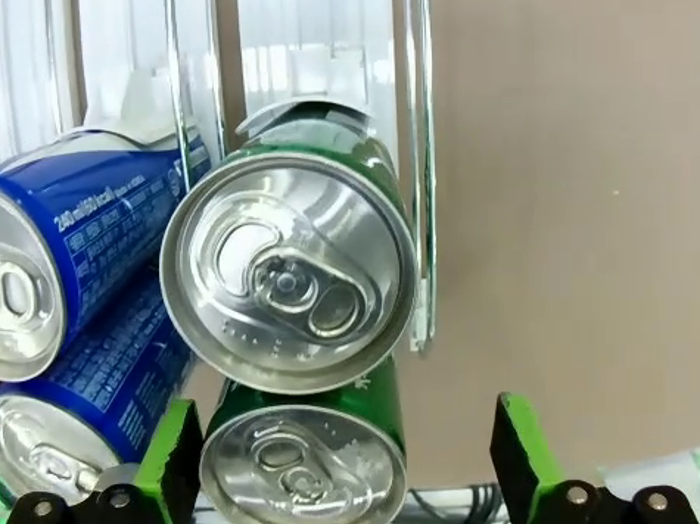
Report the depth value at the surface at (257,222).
3.9 inches
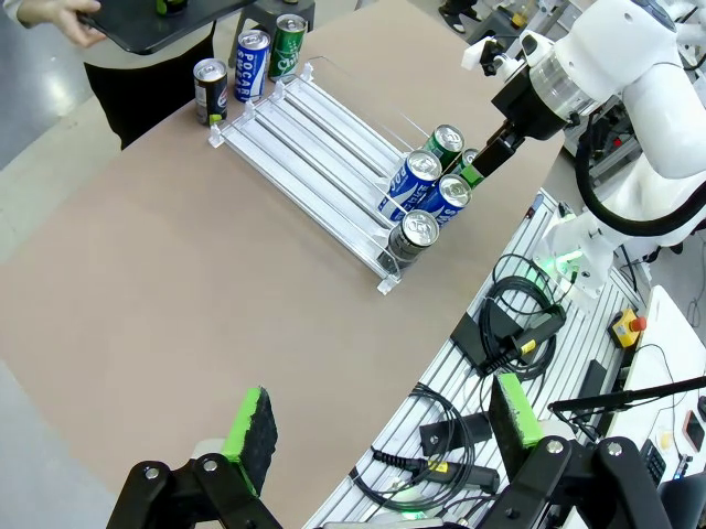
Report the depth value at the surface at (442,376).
29.7 inches
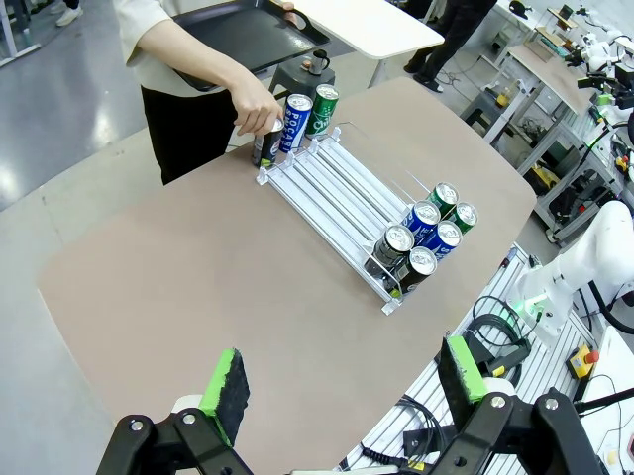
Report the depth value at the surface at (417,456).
25.7 inches
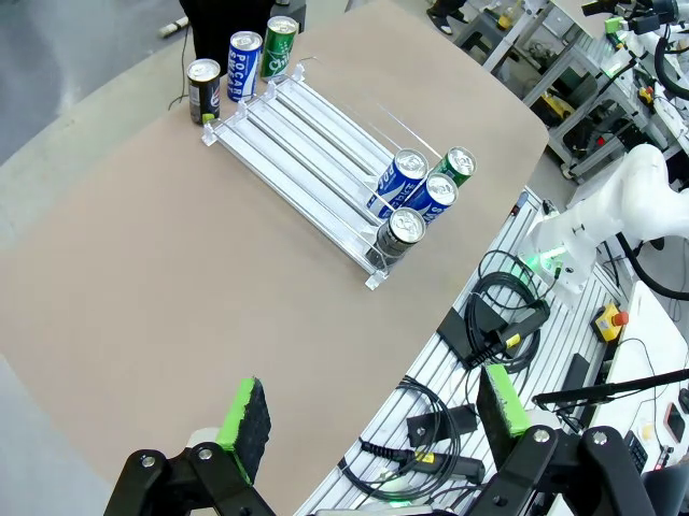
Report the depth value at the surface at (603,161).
79.4 inches
